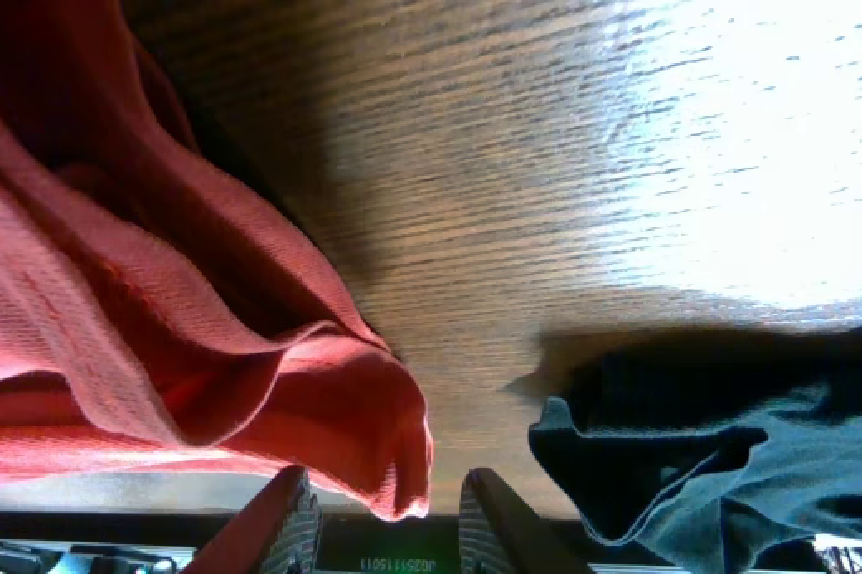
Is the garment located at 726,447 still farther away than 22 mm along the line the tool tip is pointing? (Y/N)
Y

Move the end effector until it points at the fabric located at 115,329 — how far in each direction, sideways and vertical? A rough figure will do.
That's 31 mm left and 42 mm up.

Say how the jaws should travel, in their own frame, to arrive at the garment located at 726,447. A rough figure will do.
Move the gripper 89 mm right, 22 mm down and 39 mm forward.

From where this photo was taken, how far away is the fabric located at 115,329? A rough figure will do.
About 62 mm from the camera.

